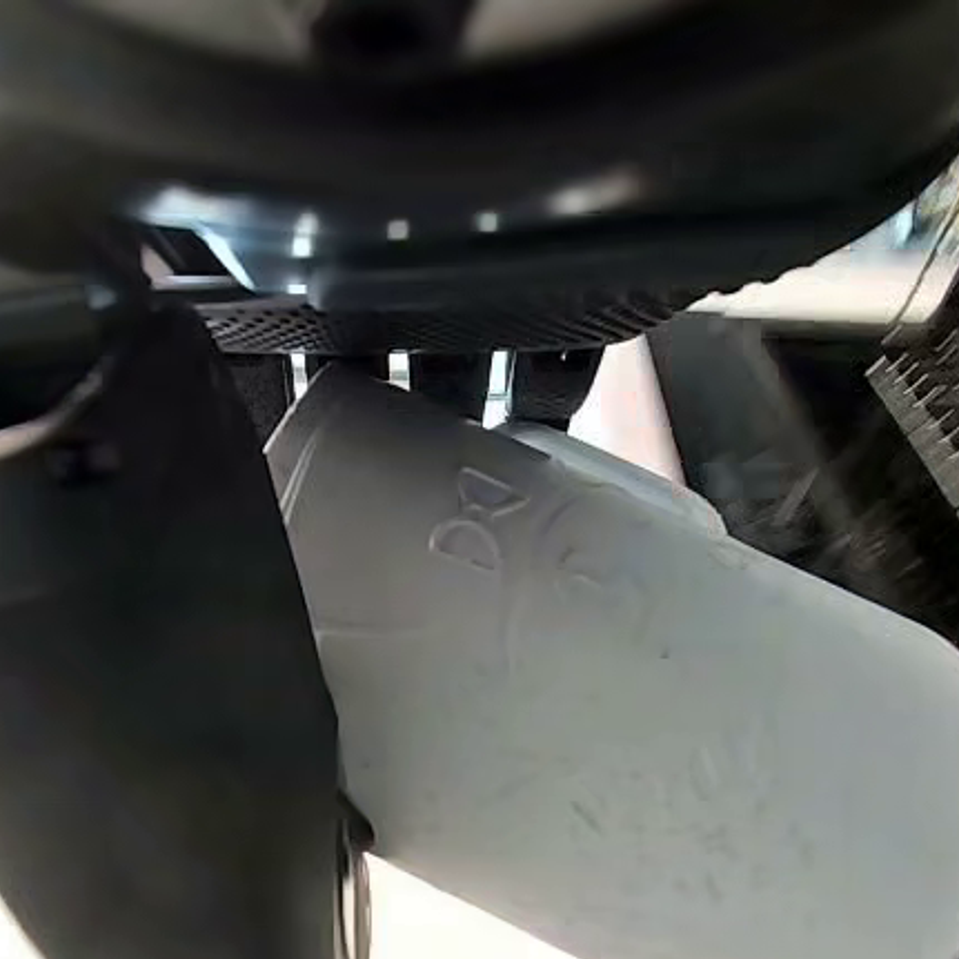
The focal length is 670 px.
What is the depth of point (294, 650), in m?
0.063
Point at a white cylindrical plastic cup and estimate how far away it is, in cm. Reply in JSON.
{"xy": [641, 739], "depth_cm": 7.6}
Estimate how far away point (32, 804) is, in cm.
5.6
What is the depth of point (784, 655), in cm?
8.1
